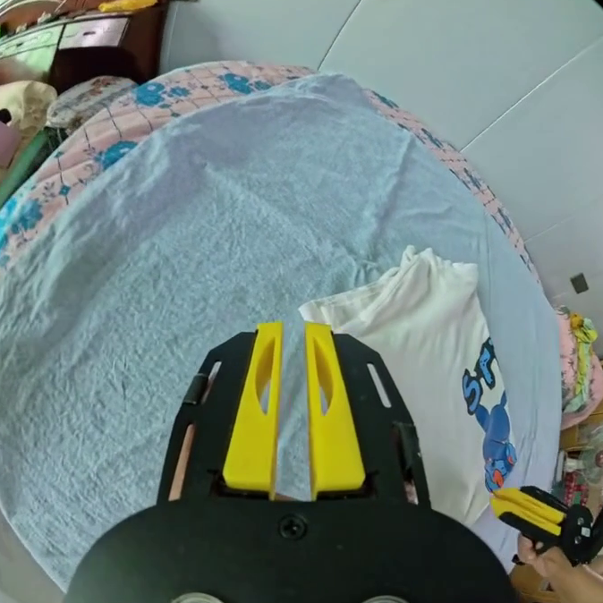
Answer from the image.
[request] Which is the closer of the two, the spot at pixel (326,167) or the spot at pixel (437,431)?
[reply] The spot at pixel (437,431).
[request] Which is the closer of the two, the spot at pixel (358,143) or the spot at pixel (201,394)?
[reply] The spot at pixel (201,394).
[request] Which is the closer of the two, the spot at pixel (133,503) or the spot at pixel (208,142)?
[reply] The spot at pixel (133,503).
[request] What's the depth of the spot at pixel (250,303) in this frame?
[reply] 22.6 cm.
